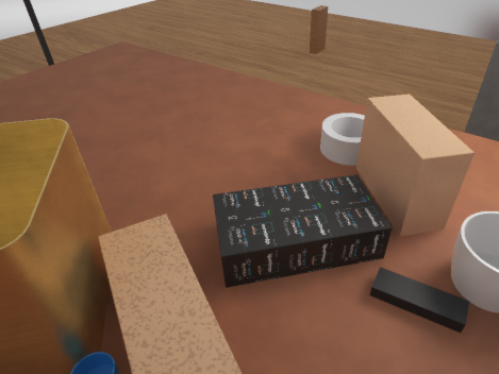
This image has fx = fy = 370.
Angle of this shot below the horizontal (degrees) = 39
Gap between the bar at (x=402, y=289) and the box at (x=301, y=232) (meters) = 0.024
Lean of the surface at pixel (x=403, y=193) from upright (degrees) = 0
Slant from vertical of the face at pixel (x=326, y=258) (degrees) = 0
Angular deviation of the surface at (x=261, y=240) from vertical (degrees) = 90
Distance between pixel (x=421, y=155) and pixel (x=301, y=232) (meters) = 0.174
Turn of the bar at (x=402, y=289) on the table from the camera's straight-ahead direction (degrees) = 56
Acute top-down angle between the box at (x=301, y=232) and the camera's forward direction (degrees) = 83
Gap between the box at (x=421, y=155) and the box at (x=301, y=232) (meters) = 0.039
